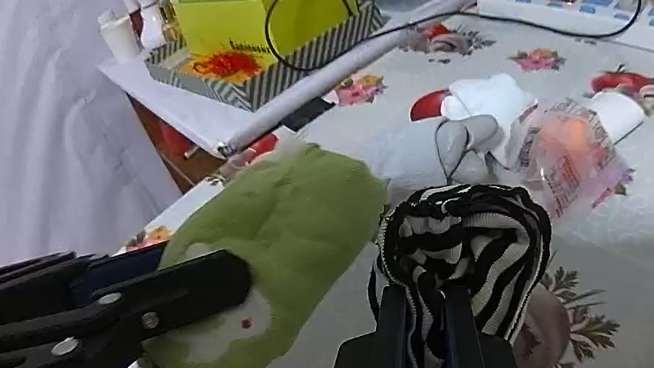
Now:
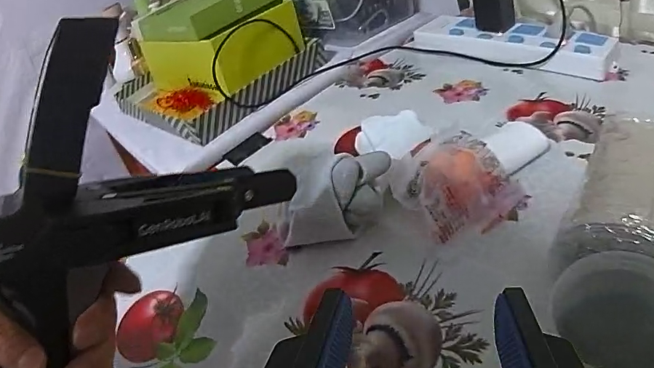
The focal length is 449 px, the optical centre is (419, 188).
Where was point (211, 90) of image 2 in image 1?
[257, 53]
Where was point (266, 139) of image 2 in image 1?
[328, 104]
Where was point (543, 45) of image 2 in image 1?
[616, 17]
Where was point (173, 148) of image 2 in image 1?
[218, 115]
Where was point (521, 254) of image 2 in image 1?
[635, 230]
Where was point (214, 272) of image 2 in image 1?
hidden
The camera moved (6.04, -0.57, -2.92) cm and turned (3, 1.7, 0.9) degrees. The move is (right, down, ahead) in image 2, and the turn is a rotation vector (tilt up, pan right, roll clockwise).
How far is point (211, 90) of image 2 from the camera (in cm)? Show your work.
In image 1: (257, 53)
Lens distortion: too large to triangulate
Depth by eye ≈ 54.5 cm
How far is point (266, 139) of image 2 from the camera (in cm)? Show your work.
In image 1: (328, 104)
Lens distortion: too large to triangulate
Depth by eye ≈ 45.6 cm
